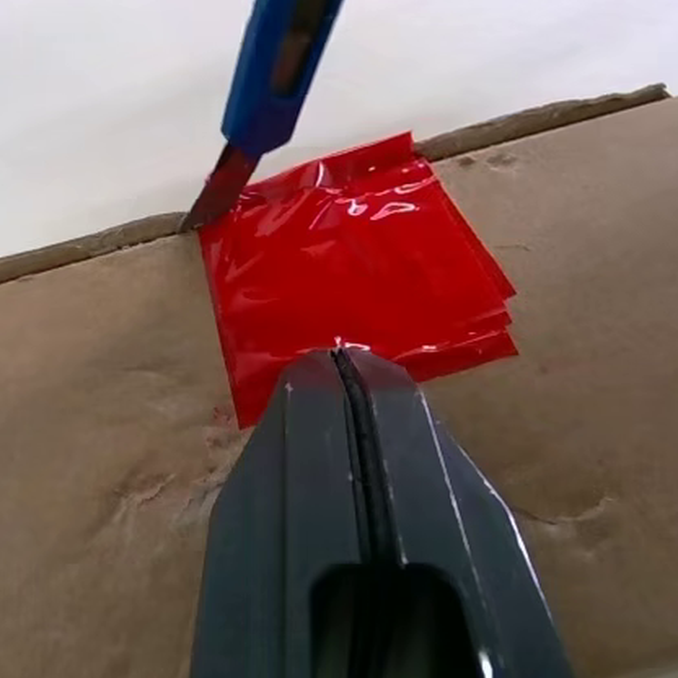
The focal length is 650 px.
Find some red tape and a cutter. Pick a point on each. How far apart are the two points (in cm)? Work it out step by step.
Red tape: pixel (349, 271), depth ≈ 11.8 cm
Cutter: pixel (286, 36), depth ≈ 11.1 cm
Difference across the image ≈ 4.2 cm
Depth difference = 11.8 - 11.1 = 0.7 cm
Total distance = √(difference across the image² + depth difference²) = √(4.2² + 0.7²) = 4.3 cm
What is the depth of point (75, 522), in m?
0.10
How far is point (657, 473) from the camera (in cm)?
8.8
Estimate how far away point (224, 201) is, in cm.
13.0
